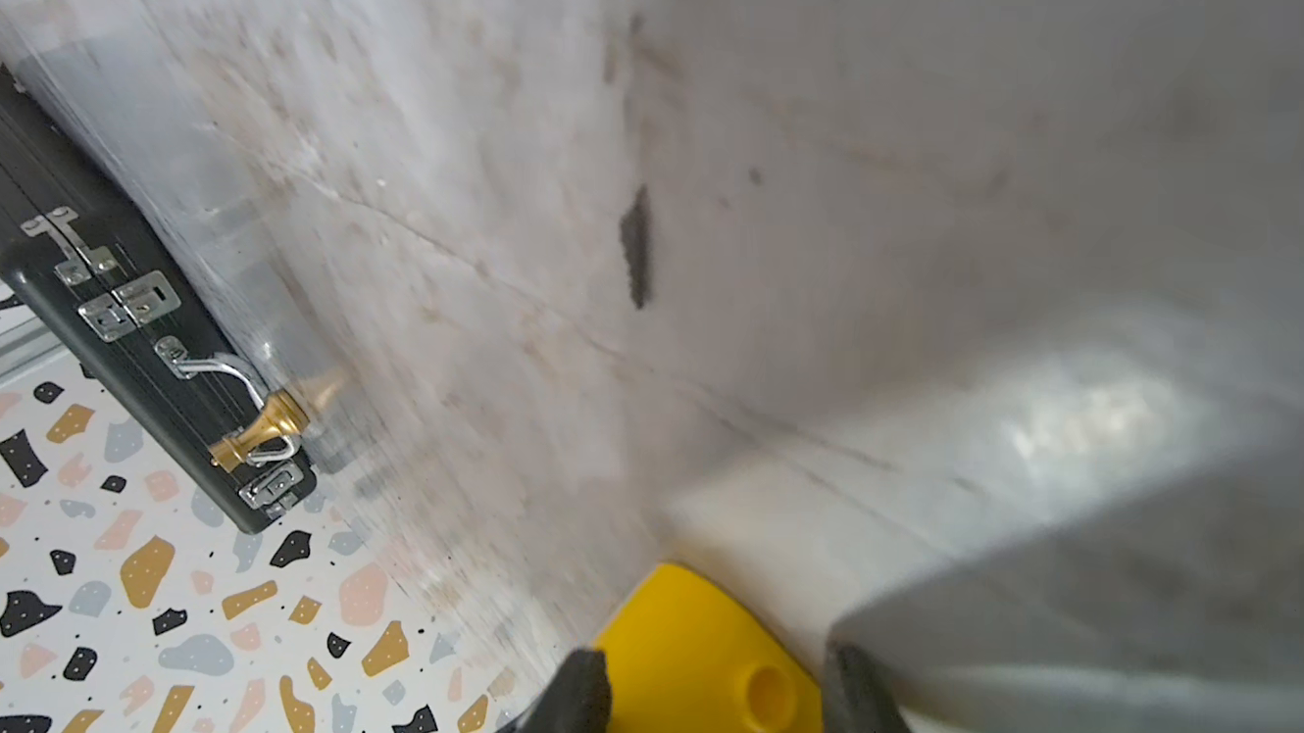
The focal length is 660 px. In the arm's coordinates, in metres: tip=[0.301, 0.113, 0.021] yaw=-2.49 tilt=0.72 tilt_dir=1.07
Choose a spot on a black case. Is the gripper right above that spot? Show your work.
Black case: at (64, 235)
Spot straight below the gripper: (775, 611)
Gap right in the image: about -0.428 m
Gap up in the image: about -0.109 m, ignoring height (the point only appears above the landing spot because of the viewpoint)
Image right, in the arm's axes = (cos(yaw), sin(yaw)) = (cos(-2.49), sin(-2.49)) = (-0.795, -0.606)
Image up, in the arm's axes = (-sin(yaw), cos(yaw)) = (0.606, -0.795)
Move = gap right * image right + gap up * image up = -0.428 * (-0.795, -0.606) + (-0.109) * (0.606, -0.795) = (0.274, 0.346) m
Goal = tip + move = (0.301, 0.113) + (0.274, 0.346) = (0.575, 0.459) m
Distance to move = sqrt(0.274^2 + 0.346^2) = 0.441 m
Lined up (within 0.02 m)? 0.441 >= 0.02, so no
